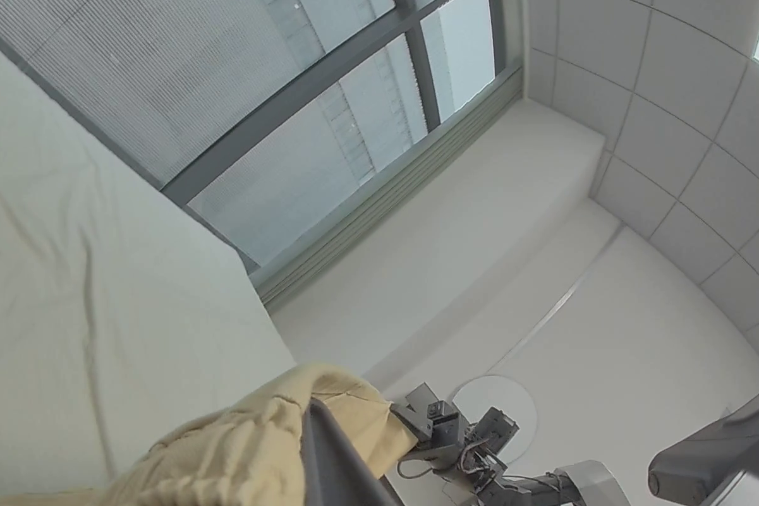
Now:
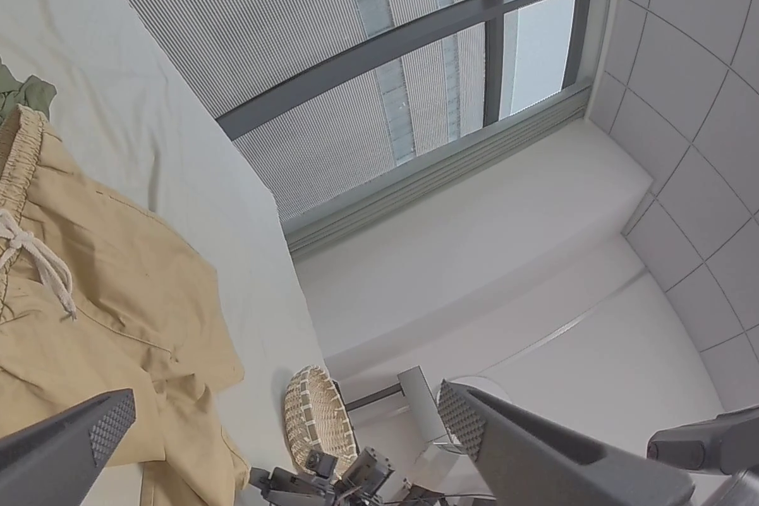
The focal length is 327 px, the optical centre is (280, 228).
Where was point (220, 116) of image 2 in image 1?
[167, 184]
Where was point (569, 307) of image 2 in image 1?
[561, 282]
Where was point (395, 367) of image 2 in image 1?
[401, 389]
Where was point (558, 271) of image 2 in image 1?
[541, 250]
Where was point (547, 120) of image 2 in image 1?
[489, 109]
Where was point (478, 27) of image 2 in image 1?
[400, 39]
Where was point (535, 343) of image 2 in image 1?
[537, 326]
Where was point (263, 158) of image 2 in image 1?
[221, 214]
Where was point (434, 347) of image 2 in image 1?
[436, 357]
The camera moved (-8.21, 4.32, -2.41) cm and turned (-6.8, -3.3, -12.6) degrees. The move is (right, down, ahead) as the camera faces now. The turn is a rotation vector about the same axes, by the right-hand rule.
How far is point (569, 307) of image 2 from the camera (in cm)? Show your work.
Match in image 1: (561, 282)
Lens distortion: too large to triangulate
Depth ≈ 208.4 cm
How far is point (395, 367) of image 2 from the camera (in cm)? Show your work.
Match in image 1: (401, 389)
Lens distortion: too large to triangulate
Depth ≈ 245.1 cm
